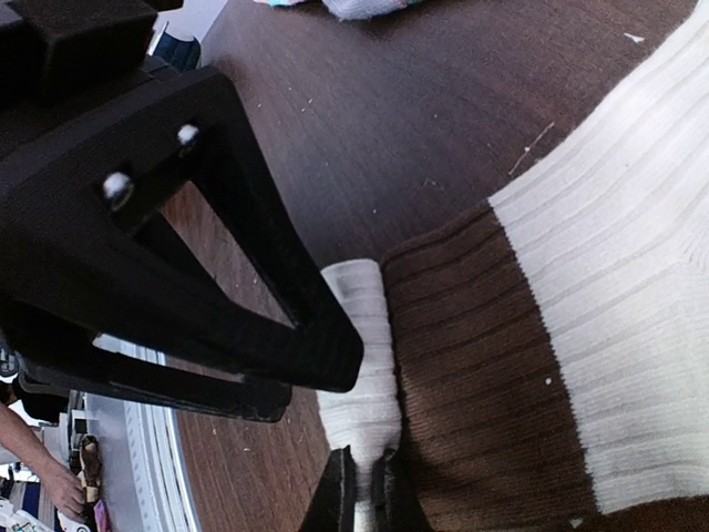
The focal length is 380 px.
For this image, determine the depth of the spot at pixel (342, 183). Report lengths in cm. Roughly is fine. Around 13 cm.
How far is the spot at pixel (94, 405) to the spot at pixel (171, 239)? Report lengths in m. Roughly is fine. The distance is about 0.55 m.
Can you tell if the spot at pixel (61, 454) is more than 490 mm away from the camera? Yes.
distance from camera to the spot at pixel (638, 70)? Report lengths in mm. It's 66 mm away.
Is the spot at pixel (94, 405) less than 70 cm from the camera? Yes.
